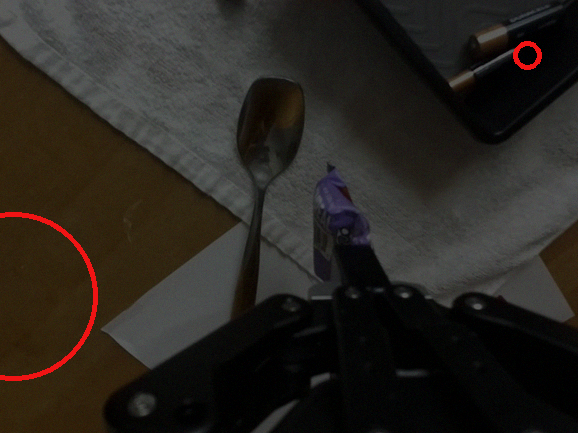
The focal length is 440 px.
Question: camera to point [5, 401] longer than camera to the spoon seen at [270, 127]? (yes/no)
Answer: yes

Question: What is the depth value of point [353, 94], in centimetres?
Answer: ~26.5 centimetres

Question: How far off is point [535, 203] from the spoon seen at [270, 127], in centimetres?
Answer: ~18.7 centimetres

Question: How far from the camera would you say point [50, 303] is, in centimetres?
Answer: ~30.9 centimetres

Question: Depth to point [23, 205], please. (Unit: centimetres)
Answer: ~28.1 centimetres

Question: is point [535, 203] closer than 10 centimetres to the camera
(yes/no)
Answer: no

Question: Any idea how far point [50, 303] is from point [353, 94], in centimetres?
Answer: ~25.2 centimetres

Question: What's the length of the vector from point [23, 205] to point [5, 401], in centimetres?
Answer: ~17.3 centimetres

